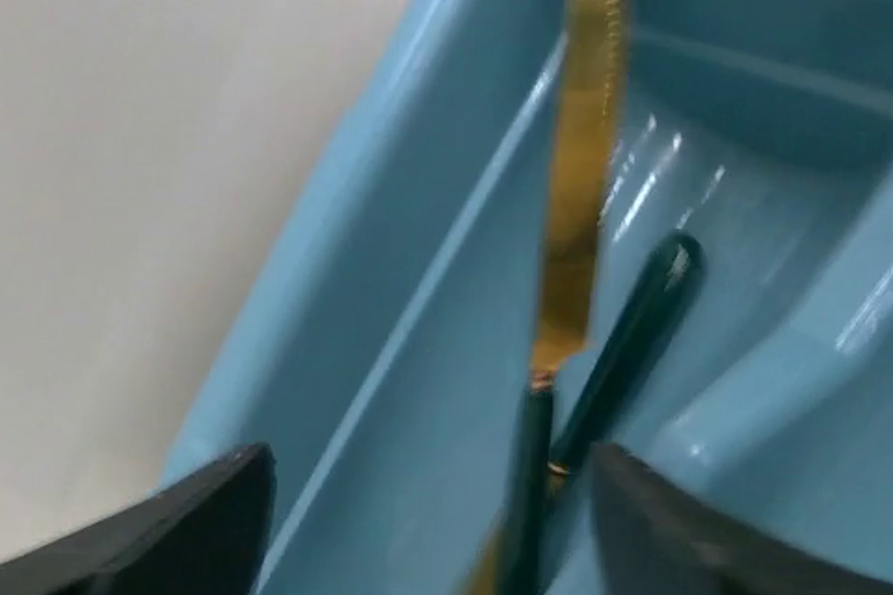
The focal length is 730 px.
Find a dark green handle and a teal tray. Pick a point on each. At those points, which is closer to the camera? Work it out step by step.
Dark green handle: pixel (665, 287), depth ≈ 21.1 cm
Teal tray: pixel (834, 119), depth ≈ 16.4 cm
Comparison: 16.4 < 21.1
Answer: teal tray
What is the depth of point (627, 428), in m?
0.22
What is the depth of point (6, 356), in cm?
21.8
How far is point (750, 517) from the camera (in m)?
0.16
